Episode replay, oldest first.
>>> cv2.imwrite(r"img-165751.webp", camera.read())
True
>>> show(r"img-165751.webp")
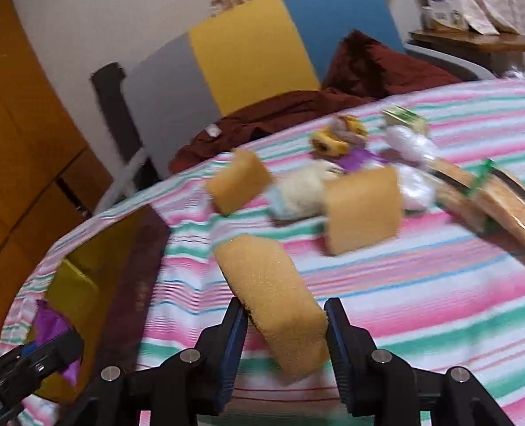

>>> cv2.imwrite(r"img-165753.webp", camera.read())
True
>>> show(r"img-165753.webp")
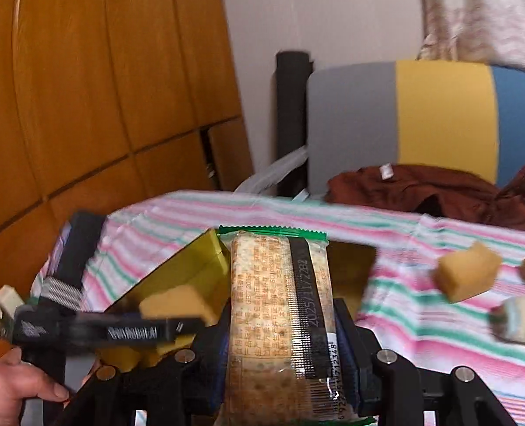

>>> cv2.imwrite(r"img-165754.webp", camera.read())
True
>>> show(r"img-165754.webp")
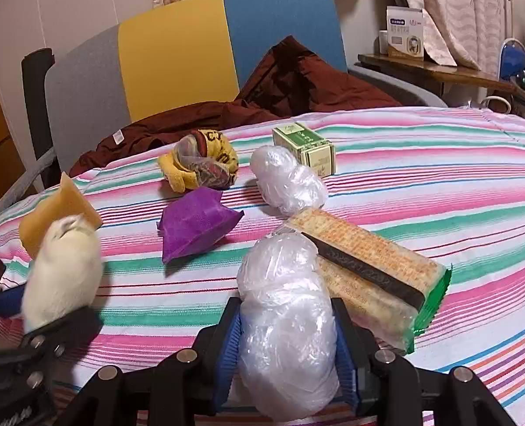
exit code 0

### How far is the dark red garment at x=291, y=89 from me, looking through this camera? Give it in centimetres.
68.1 cm

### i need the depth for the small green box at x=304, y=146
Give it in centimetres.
21.7 cm

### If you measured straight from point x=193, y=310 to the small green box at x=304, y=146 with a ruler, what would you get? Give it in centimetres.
15.3 cm

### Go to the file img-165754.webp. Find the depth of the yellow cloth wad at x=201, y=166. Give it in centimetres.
21.5 cm

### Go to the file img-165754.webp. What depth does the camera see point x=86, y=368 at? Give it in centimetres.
10.9 cm

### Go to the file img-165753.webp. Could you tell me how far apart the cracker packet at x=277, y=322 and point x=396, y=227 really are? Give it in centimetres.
38.3 cm

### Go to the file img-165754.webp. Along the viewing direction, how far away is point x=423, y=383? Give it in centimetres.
5.8 cm

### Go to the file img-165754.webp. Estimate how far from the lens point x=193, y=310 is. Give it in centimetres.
13.8 cm

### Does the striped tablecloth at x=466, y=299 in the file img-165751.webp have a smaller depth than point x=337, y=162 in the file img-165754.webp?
yes

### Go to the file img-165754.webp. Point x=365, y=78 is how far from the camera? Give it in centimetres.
69.7 cm

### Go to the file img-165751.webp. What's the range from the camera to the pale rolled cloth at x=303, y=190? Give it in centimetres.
25.6 cm

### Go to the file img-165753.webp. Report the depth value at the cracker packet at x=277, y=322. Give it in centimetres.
9.2 cm

